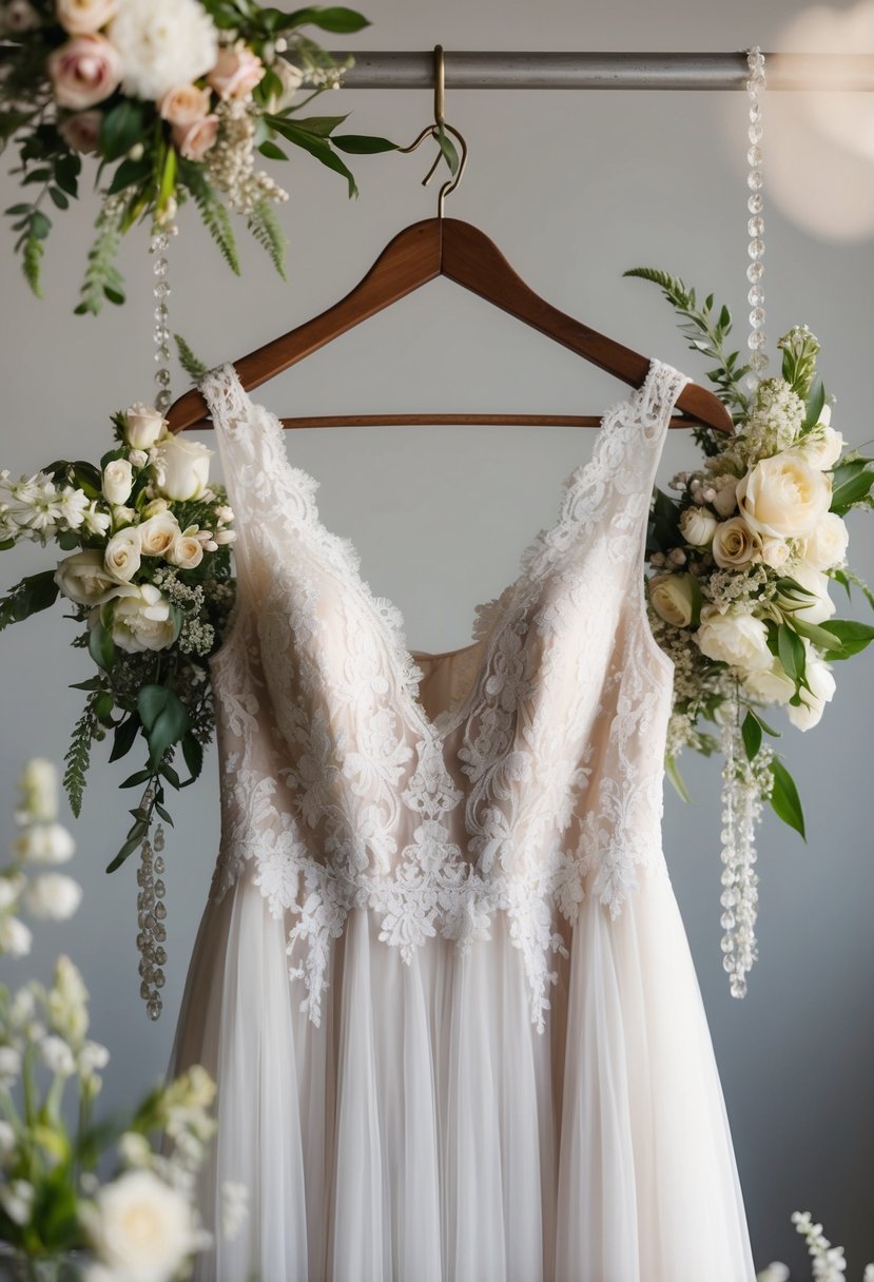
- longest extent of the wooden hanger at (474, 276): 0.4 metres.
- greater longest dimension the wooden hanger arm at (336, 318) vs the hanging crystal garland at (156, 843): The hanging crystal garland.
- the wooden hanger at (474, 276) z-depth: 1.4 metres.
